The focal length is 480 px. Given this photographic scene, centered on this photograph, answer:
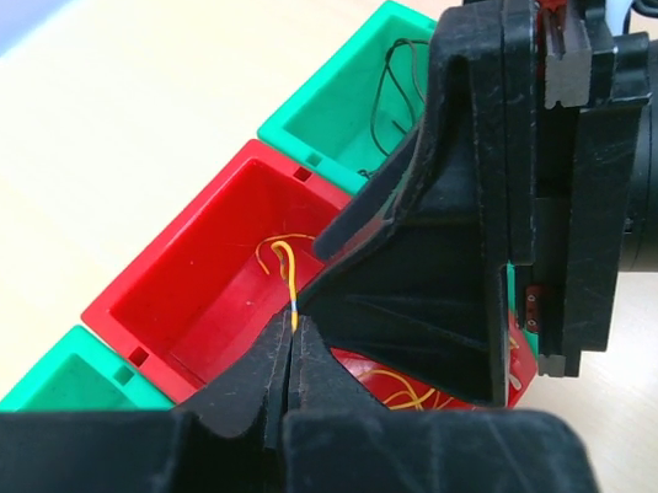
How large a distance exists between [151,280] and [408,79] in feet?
0.626

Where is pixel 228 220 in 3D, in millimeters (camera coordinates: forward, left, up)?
(249, 52, 13)

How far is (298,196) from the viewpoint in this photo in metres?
0.240

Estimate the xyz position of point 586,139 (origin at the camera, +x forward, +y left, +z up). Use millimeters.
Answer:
(88, -46, 19)

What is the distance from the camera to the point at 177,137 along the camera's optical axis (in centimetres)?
34.2

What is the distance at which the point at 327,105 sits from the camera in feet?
0.909

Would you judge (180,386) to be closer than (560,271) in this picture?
No

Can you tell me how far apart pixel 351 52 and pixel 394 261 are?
18.2cm

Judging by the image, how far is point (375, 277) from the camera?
0.134 m

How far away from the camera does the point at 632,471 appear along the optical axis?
0.247 meters

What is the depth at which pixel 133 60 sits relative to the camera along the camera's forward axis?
1.229 ft

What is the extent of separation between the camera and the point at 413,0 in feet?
1.304

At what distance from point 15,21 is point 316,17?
0.238 metres

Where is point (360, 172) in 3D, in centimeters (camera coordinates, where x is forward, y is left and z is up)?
(31.1, -2.0, 4.7)

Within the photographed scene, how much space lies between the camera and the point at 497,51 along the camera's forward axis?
0.078m

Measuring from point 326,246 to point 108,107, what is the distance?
25.1 centimetres

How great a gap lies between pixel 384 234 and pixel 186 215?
133mm

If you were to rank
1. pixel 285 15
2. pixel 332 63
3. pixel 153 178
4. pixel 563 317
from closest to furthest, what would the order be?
pixel 563 317, pixel 332 63, pixel 153 178, pixel 285 15

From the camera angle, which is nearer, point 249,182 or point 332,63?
point 249,182

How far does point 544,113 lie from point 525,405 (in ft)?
0.703

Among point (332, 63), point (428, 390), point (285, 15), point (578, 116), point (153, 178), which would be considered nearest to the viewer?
point (578, 116)

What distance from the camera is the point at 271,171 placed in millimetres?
238

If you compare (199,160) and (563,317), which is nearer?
(563,317)
